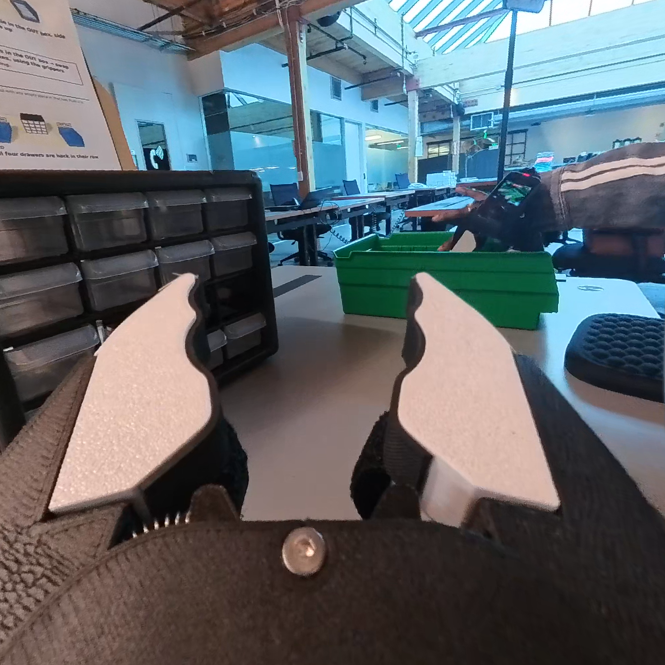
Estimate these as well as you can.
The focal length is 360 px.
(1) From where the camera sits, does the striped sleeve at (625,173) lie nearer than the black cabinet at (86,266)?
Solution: no
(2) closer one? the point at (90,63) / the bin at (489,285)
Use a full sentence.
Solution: Checking the point at (90,63) against the bin at (489,285), the one with less depth is the bin at (489,285).
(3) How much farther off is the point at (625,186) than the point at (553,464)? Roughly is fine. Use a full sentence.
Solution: The depth gap between the point at (553,464) and the farther point at (625,186) is 0.37 m.
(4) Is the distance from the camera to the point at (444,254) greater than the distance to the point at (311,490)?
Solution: yes
